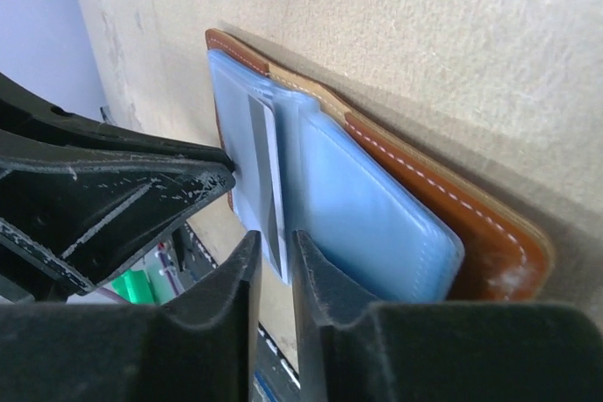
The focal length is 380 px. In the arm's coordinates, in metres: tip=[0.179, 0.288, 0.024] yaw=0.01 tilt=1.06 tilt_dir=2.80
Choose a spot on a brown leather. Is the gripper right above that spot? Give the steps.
Brown leather: pixel (509, 259)
Where the gripper would land: (283, 233)
Error right in the picture: about 0.075 m
Error up in the picture: about 0.043 m (as if seen from straight overhead; perspective puts the point's pixel below the landing spot)
Picture right, in the arm's axes = (cos(yaw), sin(yaw)) = (cos(0.01), sin(0.01)) = (1.000, 0.010)
Picture up, in the arm's axes = (-sin(yaw), cos(yaw)) = (-0.010, 1.000)
Move = error right * picture right + error up * picture up = 0.075 * (1.000, 0.010) + 0.043 * (-0.010, 1.000) = (0.075, 0.044) m
New position = tip + move = (0.179, 0.288) + (0.075, 0.044) = (0.254, 0.332) m
Distance to move = sqrt(0.075^2 + 0.044^2) = 0.087 m
Lined up (within 0.02 m)? 0.087 >= 0.02, so no
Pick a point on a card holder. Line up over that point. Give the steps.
Card holder: pixel (315, 187)
Where the gripper would land: (283, 233)
Error right in the picture: about 0.014 m
Error up in the picture: about 0.029 m
Picture right, in the arm's axes = (cos(yaw), sin(yaw)) = (cos(0.01), sin(0.01)) = (1.000, 0.010)
Picture up, in the arm's axes = (-sin(yaw), cos(yaw)) = (-0.010, 1.000)
Move = error right * picture right + error up * picture up = 0.014 * (1.000, 0.010) + 0.029 * (-0.010, 1.000) = (0.014, 0.029) m
New position = tip + move = (0.179, 0.288) + (0.014, 0.029) = (0.193, 0.317) m
Distance to move = sqrt(0.014^2 + 0.029^2) = 0.032 m
Lined up to begin with (within 0.02 m)? 0.032 >= 0.02, so no
